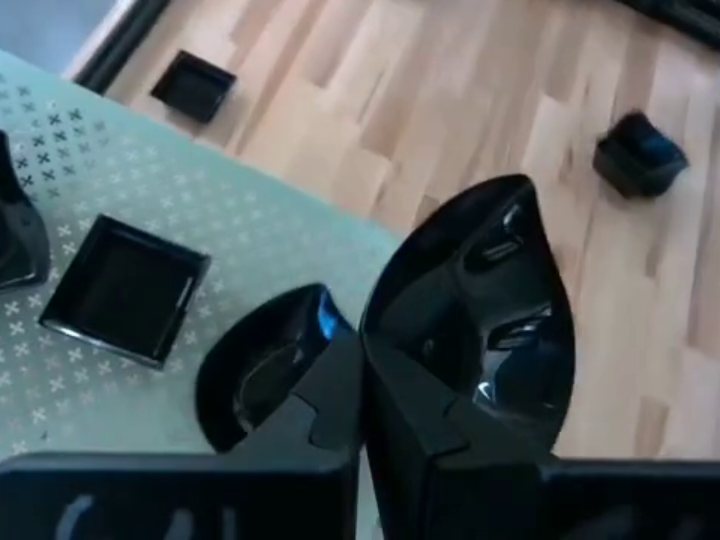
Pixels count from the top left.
Depth to the leaf-shaped dish @ (483, 300), please. Roughly is fine.
Answer: around 0.13 m
Kindly provide the distance between the tiny square @ (125, 288) and the leaf-shaped dish @ (483, 300). Roughly is fine.
Answer: around 0.19 m
What's the distance from my viewpoint to the tiny square @ (125, 288)? Roughly is fine.
Answer: around 0.24 m
From the camera, how far is the round bowl @ (267, 368)? Roughly is fine.
Answer: around 0.24 m
Of the surface at (342, 392) and the surface at (449, 39), which is a longer way from the camera?
Answer: the surface at (449, 39)
What's the distance from my viewpoint to the surface at (56, 159)? Roughly is fine.
Answer: around 0.26 m
Can you tell if the surface at (636, 405) is more than 0.3 m away from the camera?
Answer: yep
